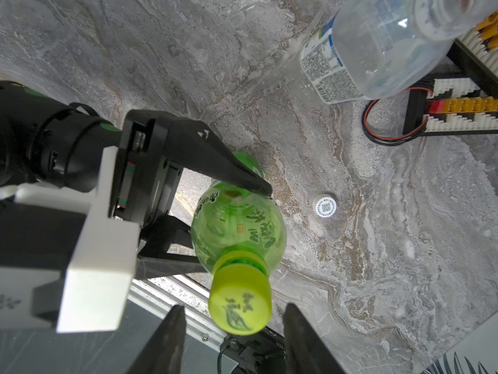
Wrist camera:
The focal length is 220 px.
Tell me the sideways offset of the white cap located at (324, 205) relative to the end effector. Answer in meters. Leave out the unit. Use signs: + is right.
0.125

What's the distance from the claw tips to the green bottle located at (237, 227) in meters? Leave out the unit.
0.045

What forward advance puts the fingertips level with the white cap located at (324, 205) in meters? Leave out the unit.
0.210

how much sideways and how much vertical for the gripper to target the yellow cap located at (239, 300)
Answer in meters. Leave out the unit. Use signs: + is right and down.
0.001, -0.006

What's the depth to the yellow cap located at (239, 300) in meters? Leave out the unit.
0.096

